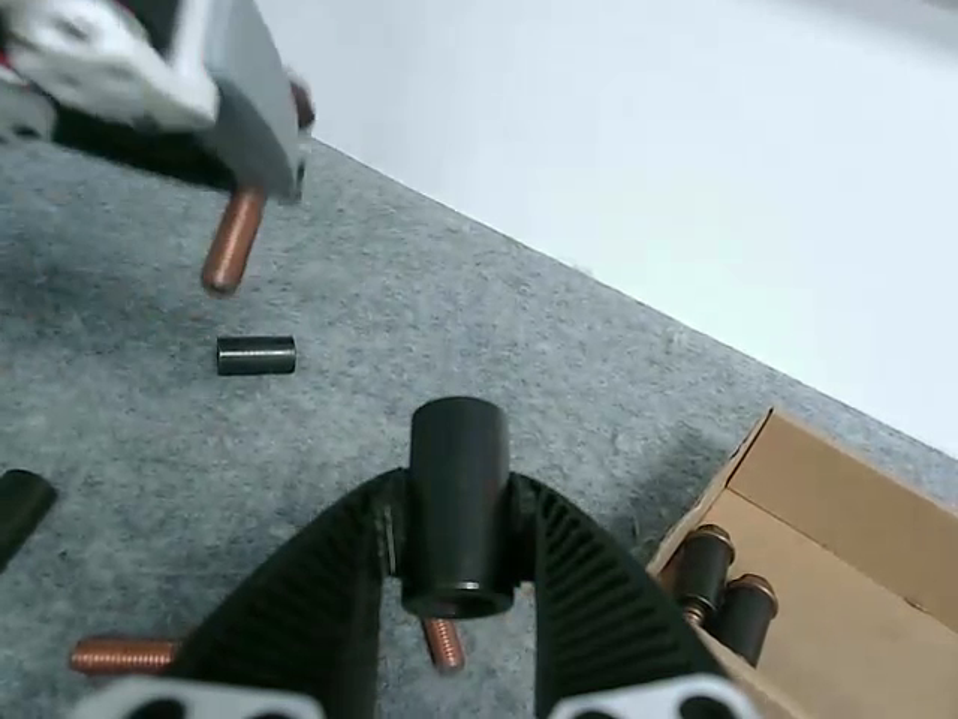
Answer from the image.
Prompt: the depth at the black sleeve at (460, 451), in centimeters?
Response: approximately 12.8cm

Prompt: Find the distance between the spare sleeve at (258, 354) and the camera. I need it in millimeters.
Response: approximately 310mm

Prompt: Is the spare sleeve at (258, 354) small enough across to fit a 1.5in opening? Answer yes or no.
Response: yes

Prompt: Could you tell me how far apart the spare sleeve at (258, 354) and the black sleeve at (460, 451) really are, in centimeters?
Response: approximately 20.9cm

